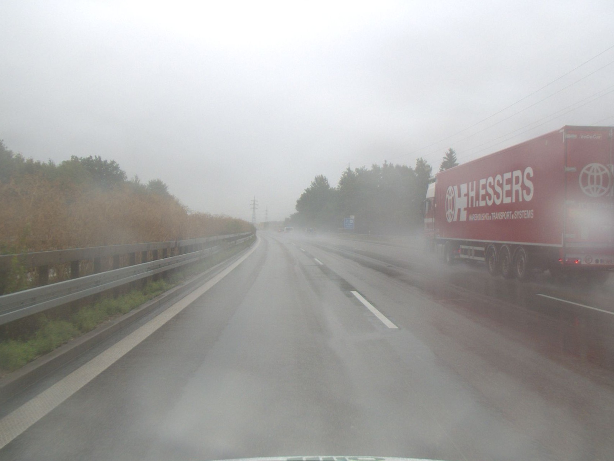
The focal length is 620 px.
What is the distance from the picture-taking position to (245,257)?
33328 millimetres

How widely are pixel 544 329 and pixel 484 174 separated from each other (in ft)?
27.5

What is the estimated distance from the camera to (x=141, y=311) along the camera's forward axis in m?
10.6

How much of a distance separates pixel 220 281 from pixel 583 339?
9.95m

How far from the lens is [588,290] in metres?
14.6

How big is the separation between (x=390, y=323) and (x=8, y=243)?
19.0 ft

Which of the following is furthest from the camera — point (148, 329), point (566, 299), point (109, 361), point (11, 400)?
point (566, 299)

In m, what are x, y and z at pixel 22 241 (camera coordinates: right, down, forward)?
(-3.91, 0.14, 8.48)

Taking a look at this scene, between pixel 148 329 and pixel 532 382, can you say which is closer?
pixel 532 382

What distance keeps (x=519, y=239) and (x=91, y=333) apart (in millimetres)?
13805

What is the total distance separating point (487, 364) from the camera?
7.23 metres

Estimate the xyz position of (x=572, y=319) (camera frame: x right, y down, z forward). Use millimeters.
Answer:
(6321, 2003, 14782)

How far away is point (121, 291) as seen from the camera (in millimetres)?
13028

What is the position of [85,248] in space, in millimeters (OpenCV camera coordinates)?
(-4354, 332, 12140)

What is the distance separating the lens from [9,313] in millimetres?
6943

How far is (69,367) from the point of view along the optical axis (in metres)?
6.87

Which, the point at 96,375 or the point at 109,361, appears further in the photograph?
the point at 109,361

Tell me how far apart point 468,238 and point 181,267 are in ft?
36.1

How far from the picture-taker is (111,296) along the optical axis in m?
12.4

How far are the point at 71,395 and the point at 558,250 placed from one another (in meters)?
12.3

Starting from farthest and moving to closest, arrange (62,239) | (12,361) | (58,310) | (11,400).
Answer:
(62,239) > (58,310) > (12,361) > (11,400)

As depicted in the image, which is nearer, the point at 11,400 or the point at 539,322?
the point at 11,400

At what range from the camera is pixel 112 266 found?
14109 millimetres
